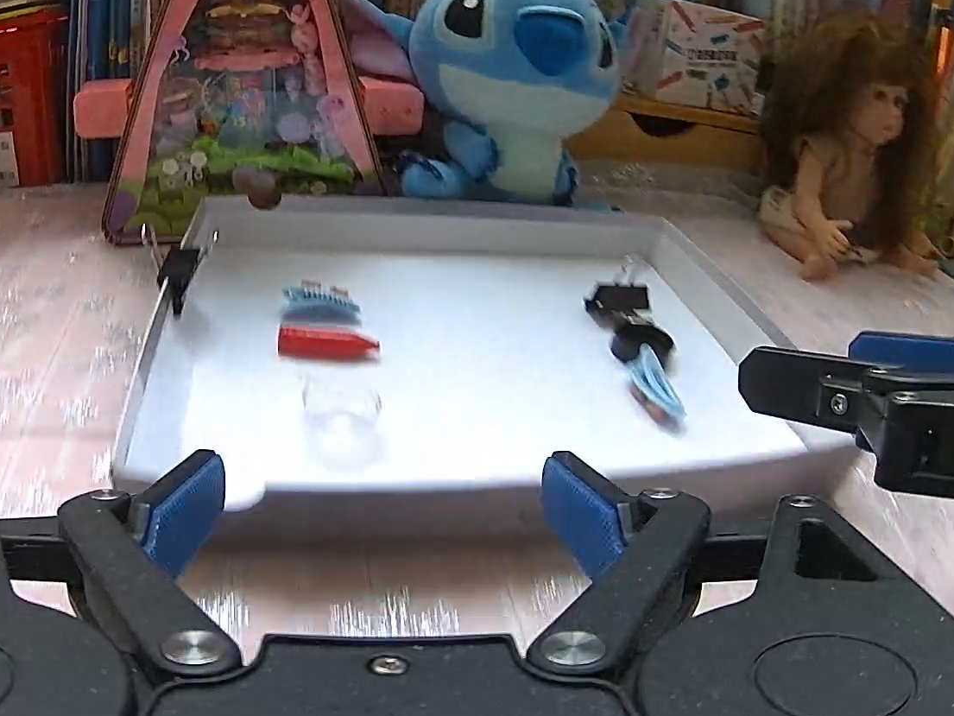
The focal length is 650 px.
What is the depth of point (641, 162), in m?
0.526
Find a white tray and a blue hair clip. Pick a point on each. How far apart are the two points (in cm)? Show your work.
White tray: at (495, 370), depth ≈ 29.7 cm
Blue hair clip: at (312, 304), depth ≈ 31.4 cm
Offset across the image ≈ 9.2 cm
Depth offset = 31.4 - 29.7 = 1.7 cm
Straight-line distance = √(offset across the image² + depth offset²) = √(9.2² + 1.7²) = 9.4 cm
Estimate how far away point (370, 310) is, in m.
0.330
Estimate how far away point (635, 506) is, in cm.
9.8
